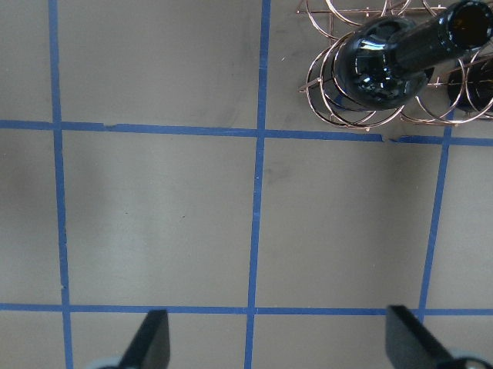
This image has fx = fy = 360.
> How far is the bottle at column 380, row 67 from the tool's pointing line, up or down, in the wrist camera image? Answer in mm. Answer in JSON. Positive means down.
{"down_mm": -135}
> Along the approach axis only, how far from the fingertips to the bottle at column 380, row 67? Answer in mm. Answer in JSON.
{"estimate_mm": 111}
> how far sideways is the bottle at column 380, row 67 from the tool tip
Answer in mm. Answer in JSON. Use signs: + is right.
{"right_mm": 84}
